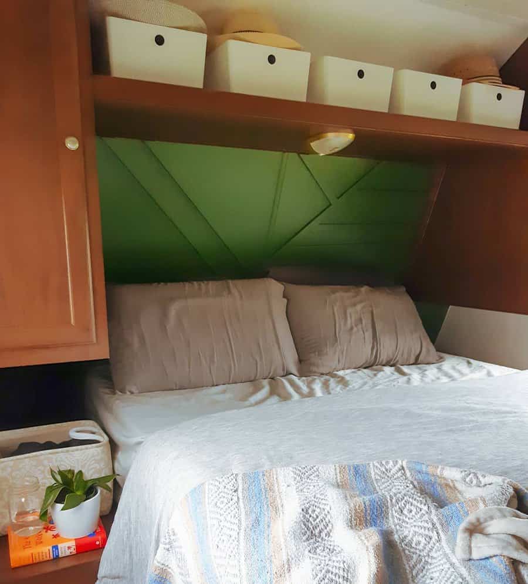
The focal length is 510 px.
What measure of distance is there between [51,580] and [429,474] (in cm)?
107

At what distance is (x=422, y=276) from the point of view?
2.98 m

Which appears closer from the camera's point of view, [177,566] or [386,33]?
[177,566]

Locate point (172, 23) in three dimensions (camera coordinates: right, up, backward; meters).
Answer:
(-0.29, 0.86, -1.64)

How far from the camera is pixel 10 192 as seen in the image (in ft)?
4.86

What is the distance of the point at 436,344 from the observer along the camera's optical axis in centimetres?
308

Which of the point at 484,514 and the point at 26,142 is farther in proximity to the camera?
the point at 26,142

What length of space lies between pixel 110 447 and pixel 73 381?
0.71 m

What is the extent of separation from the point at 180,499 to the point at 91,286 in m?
0.79

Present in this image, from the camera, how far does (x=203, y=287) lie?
85.5 inches

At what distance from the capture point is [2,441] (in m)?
1.69

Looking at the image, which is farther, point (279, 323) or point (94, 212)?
point (279, 323)

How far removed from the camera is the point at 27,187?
59.1 inches

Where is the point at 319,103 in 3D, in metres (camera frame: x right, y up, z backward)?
(0.21, 0.72, -1.95)

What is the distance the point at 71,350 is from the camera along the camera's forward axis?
1.63 meters

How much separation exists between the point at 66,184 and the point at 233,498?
1.05 m

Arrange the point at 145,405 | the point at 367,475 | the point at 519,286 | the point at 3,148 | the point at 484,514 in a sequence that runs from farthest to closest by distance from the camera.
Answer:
the point at 519,286
the point at 145,405
the point at 3,148
the point at 367,475
the point at 484,514

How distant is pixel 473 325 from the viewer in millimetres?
2811

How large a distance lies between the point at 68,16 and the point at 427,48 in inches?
58.0

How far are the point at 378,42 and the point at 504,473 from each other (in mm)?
1734

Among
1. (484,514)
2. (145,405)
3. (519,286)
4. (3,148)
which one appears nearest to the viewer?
(484,514)

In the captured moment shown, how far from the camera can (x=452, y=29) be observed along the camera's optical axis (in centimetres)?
213

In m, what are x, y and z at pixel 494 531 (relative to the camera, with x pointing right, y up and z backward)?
(0.36, -0.37, -0.79)
